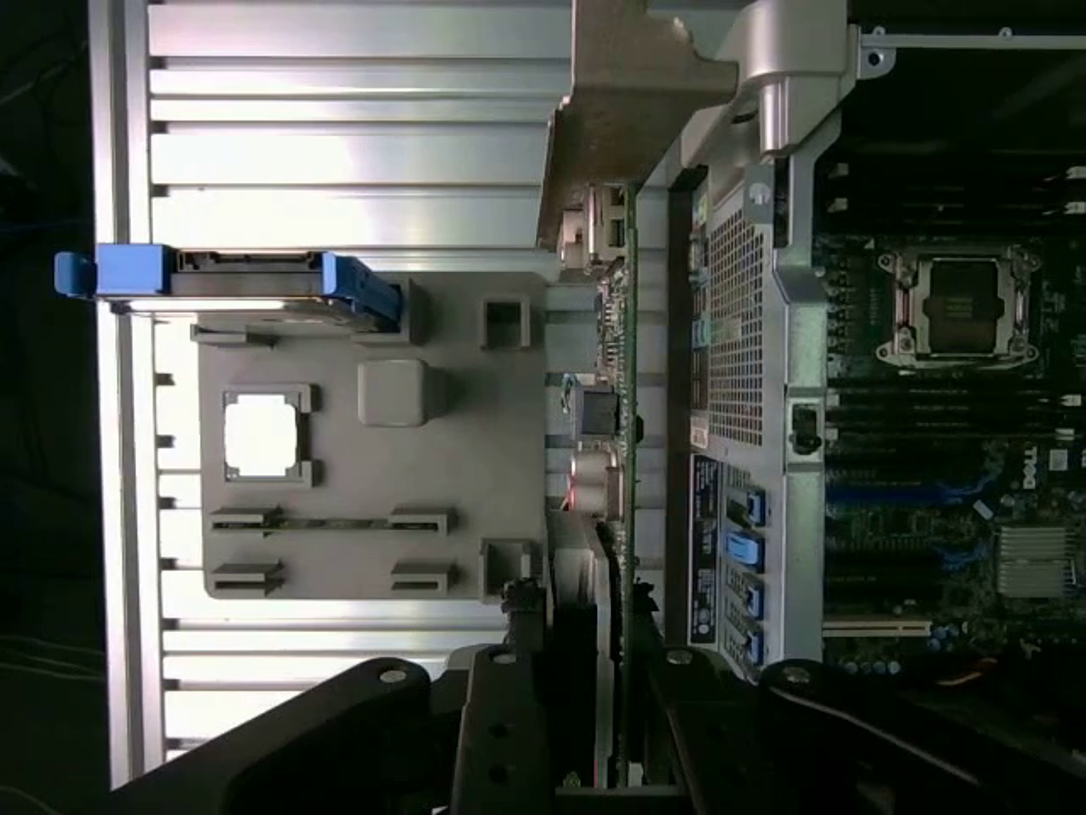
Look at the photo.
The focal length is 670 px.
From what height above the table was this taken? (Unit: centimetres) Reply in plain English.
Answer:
It's 42.1 cm up.
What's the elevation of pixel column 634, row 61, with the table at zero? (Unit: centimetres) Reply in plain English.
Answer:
It's 31.7 cm up.
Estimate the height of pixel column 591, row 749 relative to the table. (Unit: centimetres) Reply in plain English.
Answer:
It's 29.9 cm up.
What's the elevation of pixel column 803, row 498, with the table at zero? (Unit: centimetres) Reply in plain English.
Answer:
It's 15.5 cm up.
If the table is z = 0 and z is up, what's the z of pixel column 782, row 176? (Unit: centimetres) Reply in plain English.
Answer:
It's 13.9 cm up.
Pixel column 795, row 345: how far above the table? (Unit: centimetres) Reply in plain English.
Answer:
Its height is 15.6 cm.
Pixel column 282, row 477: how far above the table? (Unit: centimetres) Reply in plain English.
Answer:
It's 1.8 cm up.
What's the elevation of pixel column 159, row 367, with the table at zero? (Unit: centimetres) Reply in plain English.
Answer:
Its height is 0.0 cm.
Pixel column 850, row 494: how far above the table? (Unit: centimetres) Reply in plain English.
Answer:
It's 0.0 cm up.
